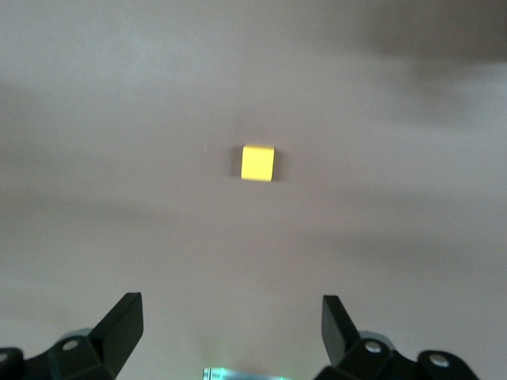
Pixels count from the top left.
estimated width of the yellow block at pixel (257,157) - 5.0 cm
